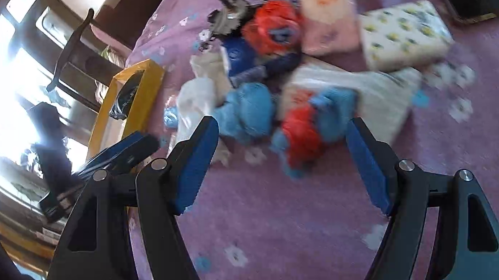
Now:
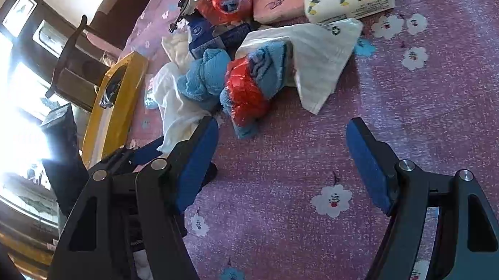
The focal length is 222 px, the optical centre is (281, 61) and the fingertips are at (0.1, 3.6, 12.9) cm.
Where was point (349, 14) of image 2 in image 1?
[407, 62]
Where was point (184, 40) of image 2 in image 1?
[216, 61]
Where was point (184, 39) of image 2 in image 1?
[217, 60]
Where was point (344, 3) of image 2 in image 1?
[406, 52]
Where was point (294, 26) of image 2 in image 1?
[362, 75]
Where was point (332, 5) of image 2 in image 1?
[395, 53]
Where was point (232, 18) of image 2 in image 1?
[280, 48]
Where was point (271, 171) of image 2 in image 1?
[323, 211]
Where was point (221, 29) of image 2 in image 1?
[264, 57]
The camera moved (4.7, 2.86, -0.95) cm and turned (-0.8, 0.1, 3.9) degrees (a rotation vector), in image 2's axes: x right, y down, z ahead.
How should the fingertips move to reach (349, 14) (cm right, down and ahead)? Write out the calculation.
Same point in image 1: (407, 62)
Lens distortion: too large to triangulate
Depth ≈ 16.7 cm
Right of the camera ≈ 5.4 cm
Down from the camera ≈ -3.7 cm
Offset = (right, down, depth) − fingertips = (5.4, -3.7, 16.7) − (0.1, 3.6, 12.9) = (5.3, -7.3, 3.8) cm
Would the fingertips close on that exact spot? no
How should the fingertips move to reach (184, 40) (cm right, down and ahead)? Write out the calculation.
Same point in image 1: (216, 61)
Lens distortion: too large to triangulate
Depth ≈ 26.5 cm
Right of the camera ≈ -12.5 cm
Down from the camera ≈ -2.7 cm
Offset = (right, down, depth) − fingertips = (-12.5, -2.7, 26.5) − (0.1, 3.6, 12.9) = (-12.6, -6.3, 13.6) cm
Would the fingertips close on that exact spot? no
